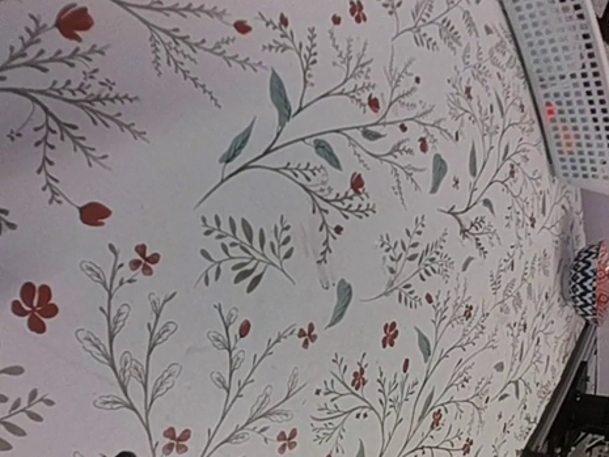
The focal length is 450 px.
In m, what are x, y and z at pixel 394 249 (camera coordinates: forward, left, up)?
(0.268, -0.055, -0.013)

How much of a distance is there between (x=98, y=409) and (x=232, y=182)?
10.8 centimetres

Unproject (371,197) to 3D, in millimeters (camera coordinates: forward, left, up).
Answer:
(254, -38, 18)

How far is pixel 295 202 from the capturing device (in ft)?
0.707

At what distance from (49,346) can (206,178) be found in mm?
91

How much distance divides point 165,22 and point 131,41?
0.019 meters

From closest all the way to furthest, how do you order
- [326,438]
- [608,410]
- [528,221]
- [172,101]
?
1. [172,101]
2. [326,438]
3. [528,221]
4. [608,410]

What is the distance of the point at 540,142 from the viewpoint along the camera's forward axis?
1.572ft

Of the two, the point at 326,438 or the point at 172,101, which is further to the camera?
the point at 326,438

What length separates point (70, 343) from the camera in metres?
0.141

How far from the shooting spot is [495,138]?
38.2 centimetres

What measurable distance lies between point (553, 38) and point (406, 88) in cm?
24.7

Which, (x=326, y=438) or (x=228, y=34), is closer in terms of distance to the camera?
(x=228, y=34)

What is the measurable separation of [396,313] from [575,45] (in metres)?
0.348

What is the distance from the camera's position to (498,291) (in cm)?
37.6

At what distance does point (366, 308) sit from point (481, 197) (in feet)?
0.563

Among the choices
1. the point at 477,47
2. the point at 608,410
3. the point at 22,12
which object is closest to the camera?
the point at 22,12

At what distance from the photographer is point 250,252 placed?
0.197 meters

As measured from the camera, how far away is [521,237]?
0.419 m

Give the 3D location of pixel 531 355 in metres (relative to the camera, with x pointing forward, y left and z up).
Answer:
(0.442, -0.254, -0.141)

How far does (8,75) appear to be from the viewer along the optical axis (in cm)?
12.8

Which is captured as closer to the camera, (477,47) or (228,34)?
(228,34)

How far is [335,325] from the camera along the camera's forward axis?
0.760 ft
